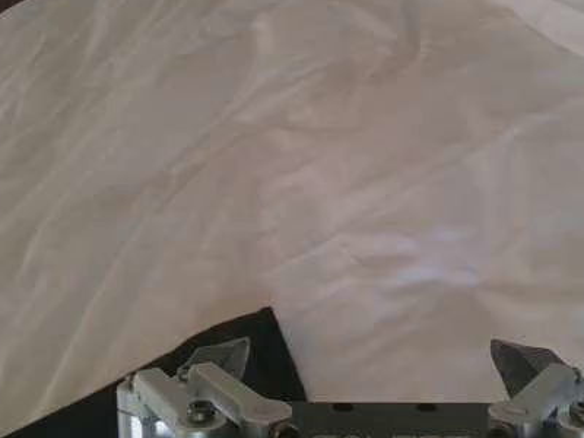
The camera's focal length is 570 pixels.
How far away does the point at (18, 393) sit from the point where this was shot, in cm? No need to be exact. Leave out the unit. 45
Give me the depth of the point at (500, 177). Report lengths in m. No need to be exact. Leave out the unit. 0.41
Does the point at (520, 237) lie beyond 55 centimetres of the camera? No
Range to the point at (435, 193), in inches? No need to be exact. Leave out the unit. 17
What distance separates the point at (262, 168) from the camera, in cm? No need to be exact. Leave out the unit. 55
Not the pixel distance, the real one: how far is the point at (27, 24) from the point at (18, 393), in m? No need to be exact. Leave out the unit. 1.04
